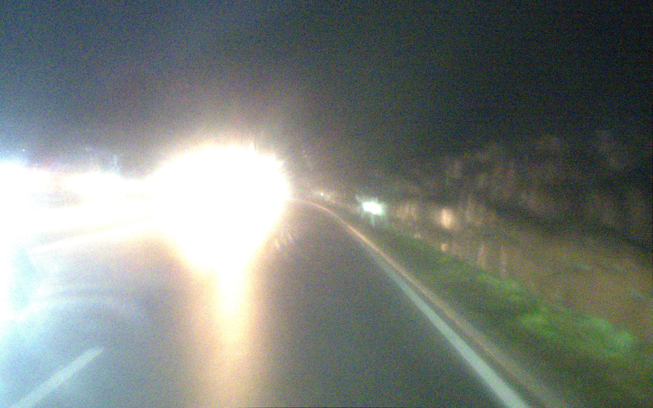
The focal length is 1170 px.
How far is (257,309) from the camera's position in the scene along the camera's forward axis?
46.7 ft

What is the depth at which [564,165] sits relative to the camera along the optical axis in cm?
1403

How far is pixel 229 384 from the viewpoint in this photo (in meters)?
8.97

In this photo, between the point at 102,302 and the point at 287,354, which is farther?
the point at 102,302

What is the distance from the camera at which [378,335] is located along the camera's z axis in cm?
1188

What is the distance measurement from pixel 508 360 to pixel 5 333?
494cm

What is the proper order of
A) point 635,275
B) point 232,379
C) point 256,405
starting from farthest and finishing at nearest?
point 635,275 → point 232,379 → point 256,405

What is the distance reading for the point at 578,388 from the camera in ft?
27.1

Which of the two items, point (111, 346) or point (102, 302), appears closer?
point (111, 346)

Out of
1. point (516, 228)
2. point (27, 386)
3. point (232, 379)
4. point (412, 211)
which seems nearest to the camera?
point (27, 386)

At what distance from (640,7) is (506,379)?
54.9 feet

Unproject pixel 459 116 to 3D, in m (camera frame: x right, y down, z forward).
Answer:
(6.33, -3.90, 54.45)

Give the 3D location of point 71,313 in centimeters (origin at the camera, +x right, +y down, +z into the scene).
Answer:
(-288, 128, 1327)

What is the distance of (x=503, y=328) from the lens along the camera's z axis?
11541 mm

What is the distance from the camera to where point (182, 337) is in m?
11.6

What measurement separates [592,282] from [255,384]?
4090 millimetres

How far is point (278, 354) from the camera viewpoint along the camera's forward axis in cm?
1046

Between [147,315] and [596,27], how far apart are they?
1832cm

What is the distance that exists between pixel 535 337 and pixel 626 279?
98cm

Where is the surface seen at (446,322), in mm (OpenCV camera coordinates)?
(1368, 1367, 13112)

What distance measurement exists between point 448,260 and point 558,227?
7.07 metres

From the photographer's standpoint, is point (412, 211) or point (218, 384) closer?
point (218, 384)

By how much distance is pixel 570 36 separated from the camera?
98.3ft
